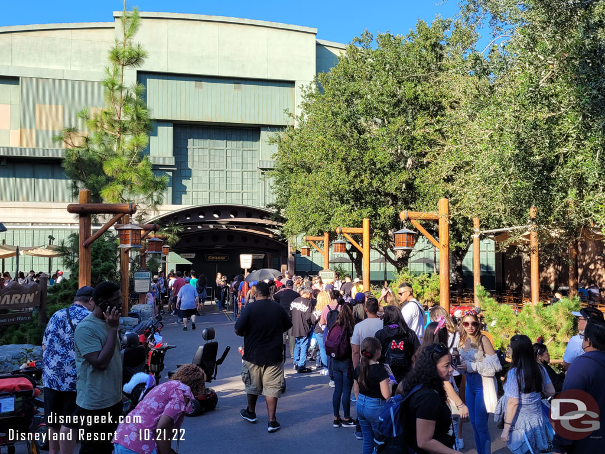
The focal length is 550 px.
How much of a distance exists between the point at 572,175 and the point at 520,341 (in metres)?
4.81

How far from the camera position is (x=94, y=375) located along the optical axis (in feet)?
14.0

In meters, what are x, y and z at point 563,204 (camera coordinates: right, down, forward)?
(4.35, -0.37, 9.23)

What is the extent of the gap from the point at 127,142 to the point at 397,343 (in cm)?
1414

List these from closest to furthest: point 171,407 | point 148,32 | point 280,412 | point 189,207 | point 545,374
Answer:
point 171,407
point 545,374
point 280,412
point 189,207
point 148,32

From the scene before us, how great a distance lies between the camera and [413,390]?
3533 mm

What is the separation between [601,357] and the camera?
359 cm

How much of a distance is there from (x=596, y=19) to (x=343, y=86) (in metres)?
14.1

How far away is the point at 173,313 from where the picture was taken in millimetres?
23094

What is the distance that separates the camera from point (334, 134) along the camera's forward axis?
2091cm

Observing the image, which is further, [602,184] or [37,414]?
[602,184]

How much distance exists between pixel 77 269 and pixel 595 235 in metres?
13.5

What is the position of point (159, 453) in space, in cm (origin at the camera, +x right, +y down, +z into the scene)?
(-100, 159, 387)

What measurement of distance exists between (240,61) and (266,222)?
11869 millimetres

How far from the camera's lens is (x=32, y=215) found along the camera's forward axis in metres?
32.2

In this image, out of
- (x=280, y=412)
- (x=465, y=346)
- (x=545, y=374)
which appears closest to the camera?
(x=545, y=374)

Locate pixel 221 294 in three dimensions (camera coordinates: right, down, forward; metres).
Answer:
(-3.98, 3.28, 27.08)

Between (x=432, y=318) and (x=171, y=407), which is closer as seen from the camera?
(x=171, y=407)

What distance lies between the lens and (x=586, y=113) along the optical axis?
305 inches

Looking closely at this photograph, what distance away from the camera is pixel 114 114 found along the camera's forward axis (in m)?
17.7

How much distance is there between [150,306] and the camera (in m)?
15.2

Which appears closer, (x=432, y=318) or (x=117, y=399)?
(x=117, y=399)

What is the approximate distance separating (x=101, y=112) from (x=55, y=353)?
45.0 ft
